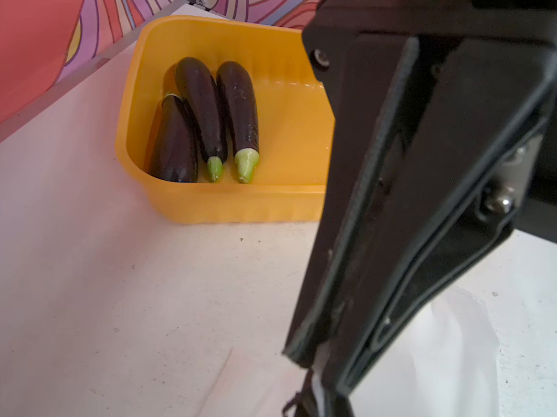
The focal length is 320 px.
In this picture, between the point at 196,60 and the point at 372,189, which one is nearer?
the point at 372,189

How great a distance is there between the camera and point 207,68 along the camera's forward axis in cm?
40.0

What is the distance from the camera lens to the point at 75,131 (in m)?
0.366

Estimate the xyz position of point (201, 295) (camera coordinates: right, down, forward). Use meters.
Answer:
(-0.063, 0.068, 0.280)

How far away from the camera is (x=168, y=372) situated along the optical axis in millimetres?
245

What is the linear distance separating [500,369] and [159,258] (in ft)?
1.050

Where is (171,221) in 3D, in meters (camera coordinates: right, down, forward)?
(-0.097, 0.012, 0.315)

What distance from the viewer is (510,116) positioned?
0.199 ft

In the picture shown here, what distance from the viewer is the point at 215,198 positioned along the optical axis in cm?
28.2

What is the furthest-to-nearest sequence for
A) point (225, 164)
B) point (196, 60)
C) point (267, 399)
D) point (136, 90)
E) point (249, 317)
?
1. point (196, 60)
2. point (225, 164)
3. point (136, 90)
4. point (249, 317)
5. point (267, 399)

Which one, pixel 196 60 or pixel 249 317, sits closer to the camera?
pixel 249 317

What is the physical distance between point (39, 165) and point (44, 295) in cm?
13.0

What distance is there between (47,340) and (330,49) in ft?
0.883

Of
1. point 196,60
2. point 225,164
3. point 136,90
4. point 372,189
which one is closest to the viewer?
point 372,189

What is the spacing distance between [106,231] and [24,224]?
6.3cm

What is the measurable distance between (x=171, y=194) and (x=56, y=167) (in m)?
0.142

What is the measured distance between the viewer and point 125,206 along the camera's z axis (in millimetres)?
321

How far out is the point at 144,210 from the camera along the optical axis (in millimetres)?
320

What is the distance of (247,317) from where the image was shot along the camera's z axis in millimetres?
273

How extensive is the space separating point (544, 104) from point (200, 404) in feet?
0.836

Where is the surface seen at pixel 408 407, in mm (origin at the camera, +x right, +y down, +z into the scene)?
(105, 149, 244)

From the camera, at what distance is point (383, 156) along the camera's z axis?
0.265 feet
